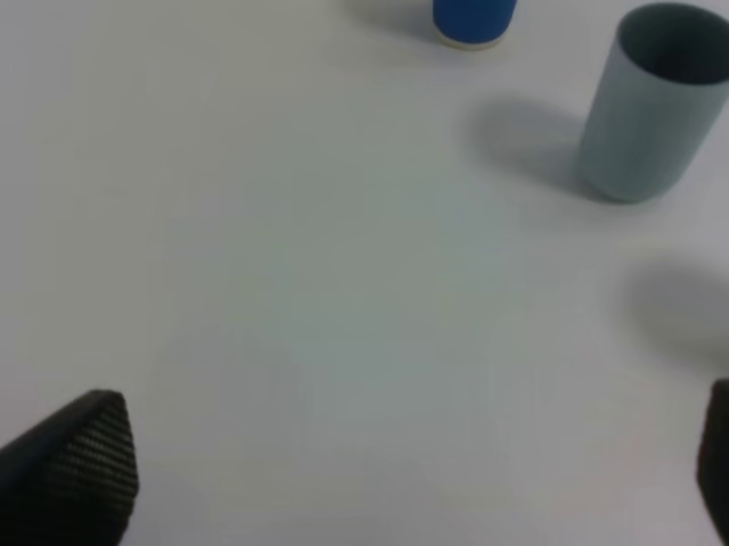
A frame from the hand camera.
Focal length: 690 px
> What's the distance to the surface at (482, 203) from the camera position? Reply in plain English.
Close to 39.9 centimetres.
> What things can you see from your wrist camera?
I can see a grey-green cup, part of a dark blue object with a pale base, and my black gripper fingers over a pale surface.
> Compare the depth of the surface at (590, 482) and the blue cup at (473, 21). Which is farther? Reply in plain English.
The blue cup at (473, 21) lies farther out.
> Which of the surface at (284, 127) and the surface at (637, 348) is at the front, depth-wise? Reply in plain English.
That's the surface at (637, 348).
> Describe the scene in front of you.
A pale, mostly empty surface fills the view, with my two black gripper fingers at the lower left and right edges. An open, empty-looking grey-green cup stands at the upper right, and the lower part of a dark blue object with a pale base shows at the top edge. Soft shadows fall across the surface, including one at the right edge.
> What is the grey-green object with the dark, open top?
A cup
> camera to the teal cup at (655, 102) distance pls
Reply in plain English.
Roughly 32.9 centimetres from the viewpoint.
